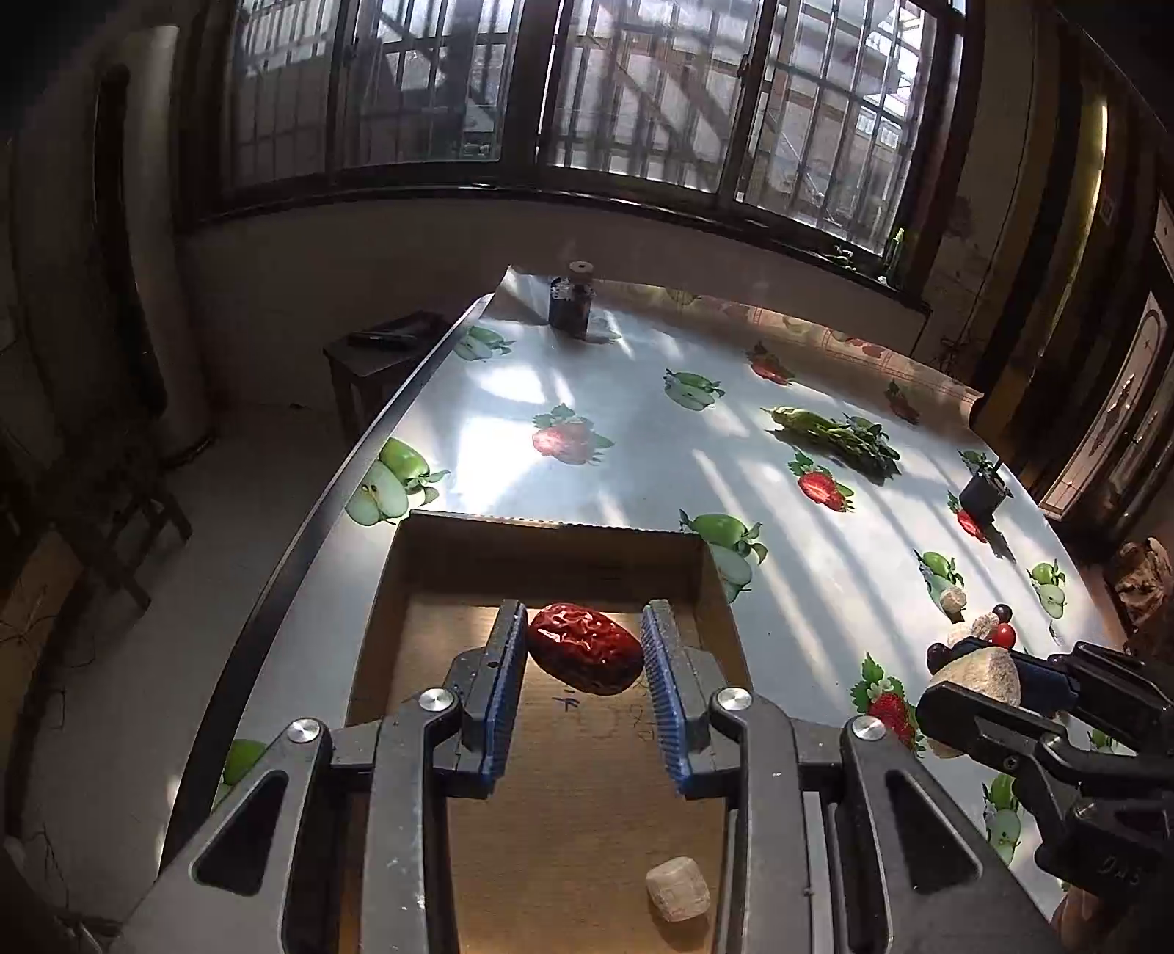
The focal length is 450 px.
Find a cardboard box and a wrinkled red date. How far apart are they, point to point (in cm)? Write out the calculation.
Cardboard box: at (552, 859), depth ≈ 16.7 cm
Wrinkled red date: at (577, 643), depth ≈ 11.2 cm
Offset in the image plane ≈ 14.1 cm
Depth offset = 16.7 - 11.2 = 5.5 cm
Straight-line distance = √(offset in the image plane² + depth offset²) = √(14.1² + 5.5²) = 15.1 cm
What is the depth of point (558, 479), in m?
0.369
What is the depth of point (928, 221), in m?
0.880
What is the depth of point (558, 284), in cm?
55.9
